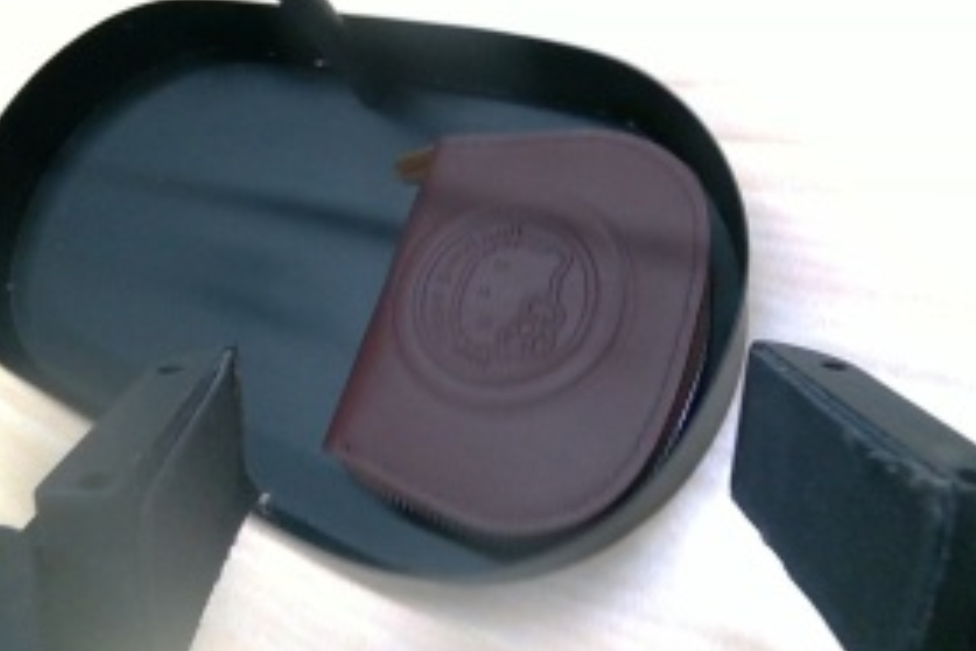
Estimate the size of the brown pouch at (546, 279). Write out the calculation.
Physical size ≈ 10.5 cm
Edge pixels: (478, 533), (587, 131)
Apparent size = √((587 - 478)² + (533 - 131)²) = 417 px
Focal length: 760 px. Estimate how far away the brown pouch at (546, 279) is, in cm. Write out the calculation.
Distance from the camera = focal length · physical size / apparent size = 760 · 10.5 / 417 = 19.1 cm
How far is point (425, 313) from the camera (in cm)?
19.9
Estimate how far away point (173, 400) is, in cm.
8.5
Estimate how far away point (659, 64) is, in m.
0.232
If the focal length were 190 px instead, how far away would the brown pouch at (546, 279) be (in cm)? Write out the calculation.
Distance from the camera = focal length · physical size / apparent size = 190 · 10.5 / 417 = 4.8 cm
